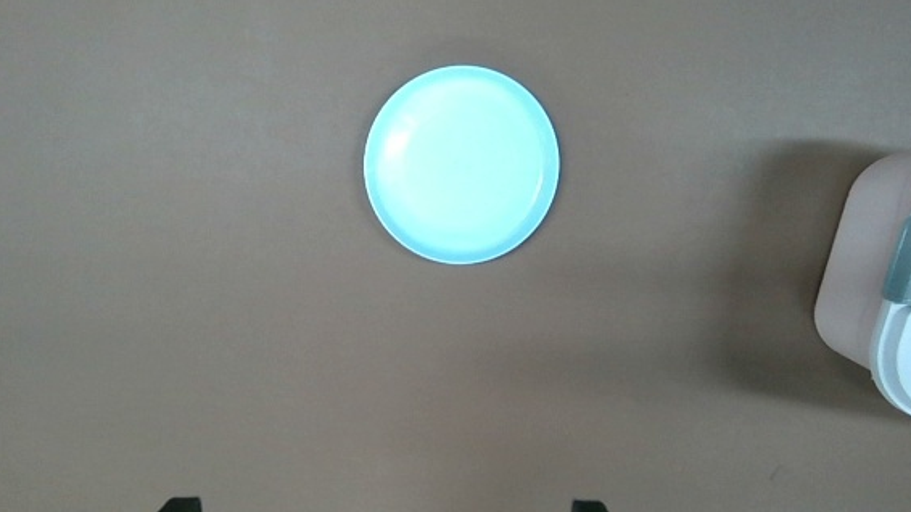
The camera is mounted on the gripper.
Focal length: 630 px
Query: would the blue plate be more than 10 cm across
Answer in JSON.
Result: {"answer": true}
